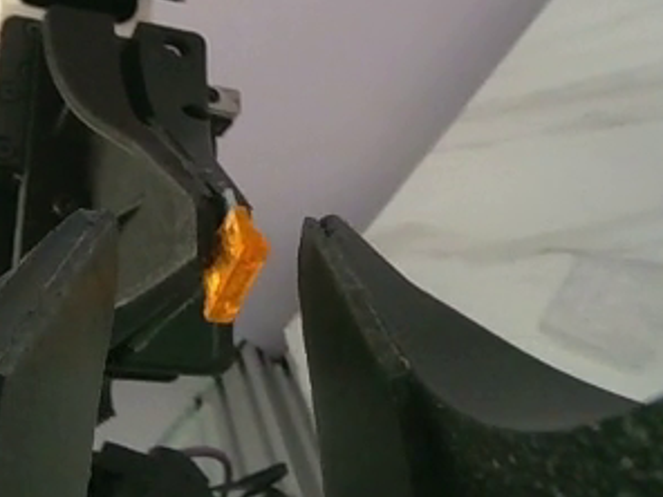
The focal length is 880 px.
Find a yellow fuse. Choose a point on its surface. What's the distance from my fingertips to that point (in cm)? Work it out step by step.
Where the fingertips would meet: at (190, 233), depth ≈ 14.9 cm
Yellow fuse: at (245, 249), depth ≈ 14.4 cm
Ahead = object depth - fingertip depth = 14.4 - 14.9 = -0.5 cm
Right of the fingertips ≈ 0.9 cm
Down from the fingertips ≈ 0.2 cm
Straight-line distance = √(ahead² + right² + down²) = √((-0.5)² + 0.9² + 0.2²) = 1.0 cm
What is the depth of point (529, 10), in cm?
75.8
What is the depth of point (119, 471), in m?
0.456
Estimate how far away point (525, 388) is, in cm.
7.6
